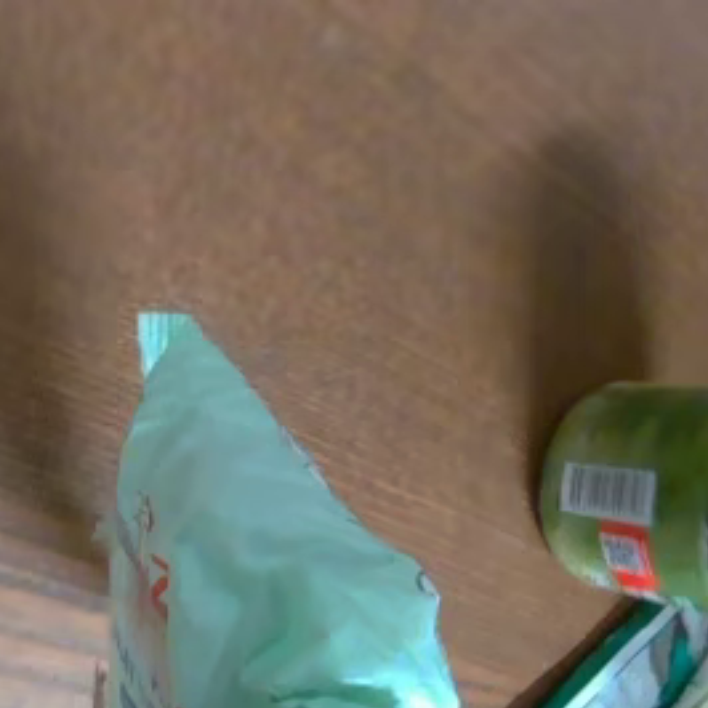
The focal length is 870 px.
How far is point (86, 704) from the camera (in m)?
0.202
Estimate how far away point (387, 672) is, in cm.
7.9
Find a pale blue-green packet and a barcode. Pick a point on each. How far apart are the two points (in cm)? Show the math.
Pale blue-green packet: at (278, 664), depth: about 8.0 cm
Barcode: at (602, 491), depth: about 25.0 cm
Gap in the image plane: about 9.5 cm
Depth gap = 25.0 - 8.0 = 17.0 cm
Total distance = sqrt(gap in the image plane^2 + depth gap^2) = sqrt(9.5^2 + 17.0^2) = 19.5 cm
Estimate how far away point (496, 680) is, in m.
0.278
